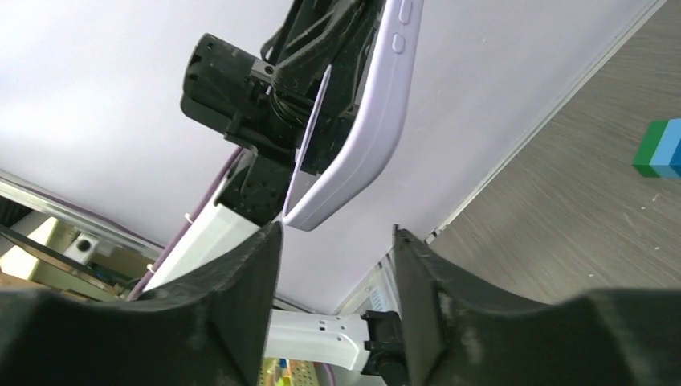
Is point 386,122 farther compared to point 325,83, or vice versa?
point 325,83

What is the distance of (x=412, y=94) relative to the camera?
2.165 feet

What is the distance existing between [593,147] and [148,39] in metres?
0.73

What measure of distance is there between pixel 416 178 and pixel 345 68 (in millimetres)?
596

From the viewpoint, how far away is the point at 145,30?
563 mm

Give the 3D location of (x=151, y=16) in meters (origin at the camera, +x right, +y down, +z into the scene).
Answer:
(-0.308, -0.286, 0.554)

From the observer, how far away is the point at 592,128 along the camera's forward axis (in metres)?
0.54

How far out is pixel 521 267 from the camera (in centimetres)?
51.8

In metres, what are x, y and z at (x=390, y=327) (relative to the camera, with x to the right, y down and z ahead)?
(0.070, 0.195, 0.506)

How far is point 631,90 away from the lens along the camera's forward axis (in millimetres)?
515

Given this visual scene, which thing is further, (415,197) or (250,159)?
(415,197)

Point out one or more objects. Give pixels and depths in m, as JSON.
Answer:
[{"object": "lilac smooth phone case", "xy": [377, 121], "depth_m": 0.090}]

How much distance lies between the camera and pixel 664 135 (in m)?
0.41

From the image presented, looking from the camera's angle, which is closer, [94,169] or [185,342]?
[185,342]

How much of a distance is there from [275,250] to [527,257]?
0.49 meters

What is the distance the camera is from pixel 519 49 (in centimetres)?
63.8

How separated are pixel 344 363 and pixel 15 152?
2.298 ft

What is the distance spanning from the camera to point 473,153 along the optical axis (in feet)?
2.40
